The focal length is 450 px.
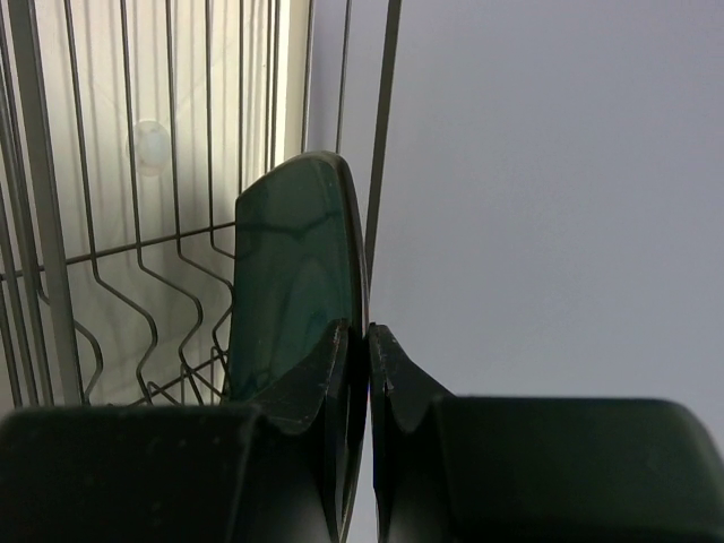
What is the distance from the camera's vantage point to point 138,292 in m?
0.308

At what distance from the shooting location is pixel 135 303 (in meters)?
0.306

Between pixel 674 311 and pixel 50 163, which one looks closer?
pixel 50 163

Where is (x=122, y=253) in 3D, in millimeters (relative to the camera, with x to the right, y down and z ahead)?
(-155, -10, 292)

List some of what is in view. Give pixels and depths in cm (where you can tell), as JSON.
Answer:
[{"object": "dark teal plate", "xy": [296, 284], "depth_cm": 19.7}, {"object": "rack wires", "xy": [160, 260]}]

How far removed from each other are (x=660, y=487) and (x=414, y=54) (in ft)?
1.259

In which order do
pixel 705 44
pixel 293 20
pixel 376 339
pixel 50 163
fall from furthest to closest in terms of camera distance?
pixel 293 20 > pixel 705 44 > pixel 50 163 > pixel 376 339

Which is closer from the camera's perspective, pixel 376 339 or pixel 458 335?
pixel 376 339

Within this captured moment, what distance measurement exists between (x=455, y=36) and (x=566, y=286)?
0.694 feet

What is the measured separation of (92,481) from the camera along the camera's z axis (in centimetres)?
3.0

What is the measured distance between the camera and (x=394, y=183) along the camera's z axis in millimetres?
388

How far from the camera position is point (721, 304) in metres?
0.295

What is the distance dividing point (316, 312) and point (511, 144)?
236mm

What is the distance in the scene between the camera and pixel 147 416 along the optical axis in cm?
3.3

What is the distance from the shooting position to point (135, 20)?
266 mm

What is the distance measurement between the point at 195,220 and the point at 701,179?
35.4 centimetres

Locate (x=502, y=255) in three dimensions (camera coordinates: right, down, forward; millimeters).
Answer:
(116, -12, 356)

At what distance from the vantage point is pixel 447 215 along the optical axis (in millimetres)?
371
